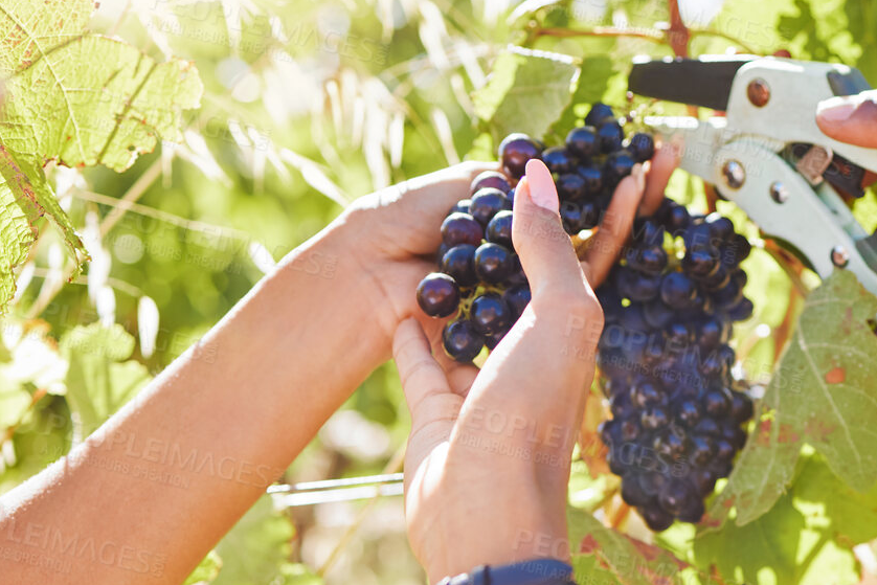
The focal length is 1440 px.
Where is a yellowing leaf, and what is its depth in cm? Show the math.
Position in the image: (821, 403)
Edges: (746, 523), (872, 296)
Size in pixels = sqrt((872 - 746)^2 + (523 - 296)^2) = 260 px
Actual size ≈ 10.8 cm
Depth = focal length * actual size / size in pixels = 1440 * 10.8 / 260 = 59.8 cm
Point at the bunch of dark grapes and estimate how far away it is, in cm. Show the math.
Position in the image: (675, 361)
Edges: (664, 525), (679, 204)
Size in pixels = sqrt((679 - 664)^2 + (525 - 204)^2) = 321 px
Actual size ≈ 14.3 cm
Depth = focal length * actual size / size in pixels = 1440 * 14.3 / 321 = 64.1 cm
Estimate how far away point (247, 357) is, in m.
0.617
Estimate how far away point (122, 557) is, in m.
0.578
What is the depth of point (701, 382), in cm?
64.0
